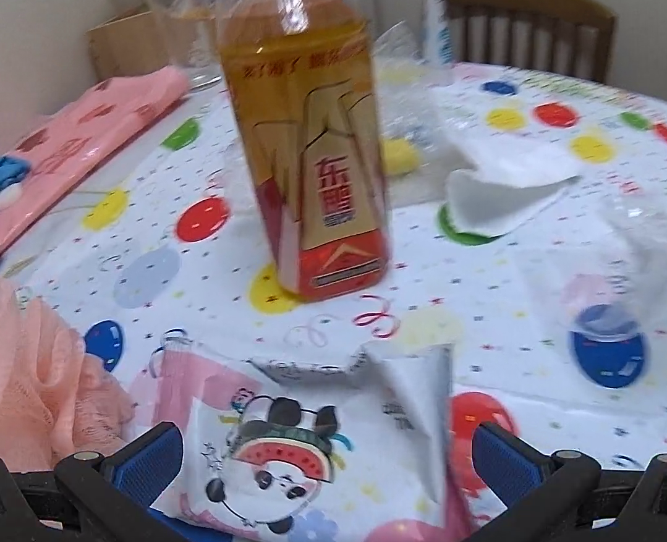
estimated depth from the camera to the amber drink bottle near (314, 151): 0.19 m.
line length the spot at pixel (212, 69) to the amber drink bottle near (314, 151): 0.44 m.
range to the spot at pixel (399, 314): 0.24 m.
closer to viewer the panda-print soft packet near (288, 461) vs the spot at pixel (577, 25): The panda-print soft packet near (288, 461).
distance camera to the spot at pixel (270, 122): 0.18 m.
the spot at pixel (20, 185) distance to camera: 0.40 m.
